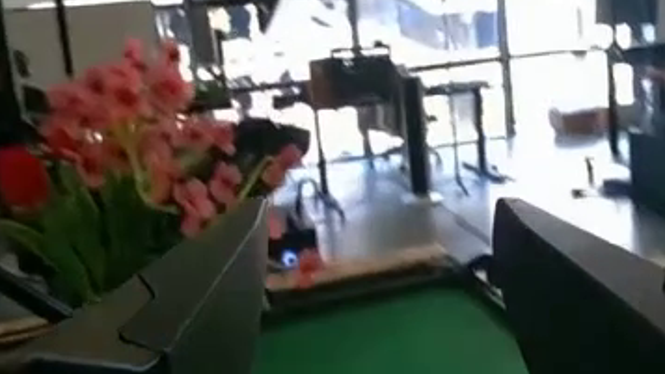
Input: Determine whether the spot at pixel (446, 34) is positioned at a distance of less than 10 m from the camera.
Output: yes
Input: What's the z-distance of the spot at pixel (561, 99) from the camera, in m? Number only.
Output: 5.15
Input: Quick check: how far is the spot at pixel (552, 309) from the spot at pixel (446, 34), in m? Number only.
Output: 5.12
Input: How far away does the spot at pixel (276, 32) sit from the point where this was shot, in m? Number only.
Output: 4.69
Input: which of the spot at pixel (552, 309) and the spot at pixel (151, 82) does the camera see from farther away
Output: spot at pixel (151, 82)
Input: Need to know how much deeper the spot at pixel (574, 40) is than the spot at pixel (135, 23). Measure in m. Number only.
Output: 1.21
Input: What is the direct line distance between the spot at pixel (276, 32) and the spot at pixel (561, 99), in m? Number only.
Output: 2.50
